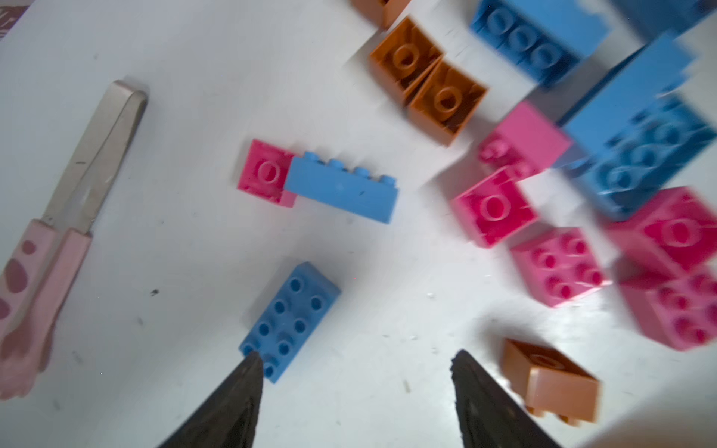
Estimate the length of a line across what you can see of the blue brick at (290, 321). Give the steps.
True span ≈ 3.0 cm
Opposite edges: (268, 306), (309, 335)
Span in pixels = √((309 - 268)² + (335 - 306)²) = 50 px
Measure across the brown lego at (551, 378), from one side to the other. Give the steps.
True span ≈ 3.5 cm
Opposite edges: (542, 416), (558, 351)
Span in pixels = √((558 - 542)² + (416 - 351)²) = 67 px
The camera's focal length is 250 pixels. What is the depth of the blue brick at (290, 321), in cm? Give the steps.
Distance from the camera = focal length · true span / span in pixels = 250 · 3.0 / 50 = 15.0 cm
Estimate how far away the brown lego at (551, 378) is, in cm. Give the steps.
Distance from the camera = focal length · true span / span in pixels = 250 · 3.5 / 67 = 13.1 cm
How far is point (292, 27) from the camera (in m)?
0.18
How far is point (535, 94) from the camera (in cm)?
15.6
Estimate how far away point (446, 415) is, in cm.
15.8
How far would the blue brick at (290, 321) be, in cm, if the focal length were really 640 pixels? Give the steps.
Distance from the camera = focal length · true span / span in pixels = 640 · 3.0 / 50 = 38.4 cm
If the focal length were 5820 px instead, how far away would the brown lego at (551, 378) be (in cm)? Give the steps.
Distance from the camera = focal length · true span / span in pixels = 5820 · 3.5 / 67 = 304.0 cm
